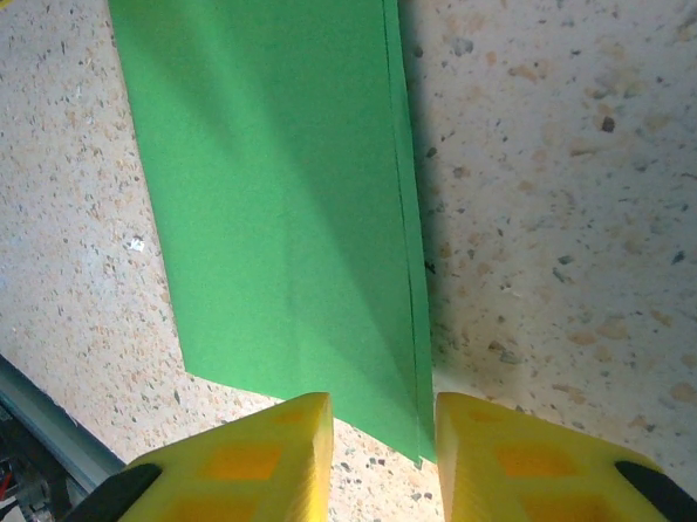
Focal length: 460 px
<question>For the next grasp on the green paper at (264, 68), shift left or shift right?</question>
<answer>Left.</answer>
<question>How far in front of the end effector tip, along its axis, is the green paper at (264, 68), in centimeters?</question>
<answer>About 4.3 centimeters.</answer>
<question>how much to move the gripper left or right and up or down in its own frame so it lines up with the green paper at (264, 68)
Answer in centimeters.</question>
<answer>Left: 2.7 centimeters / up: 6.2 centimeters.</answer>
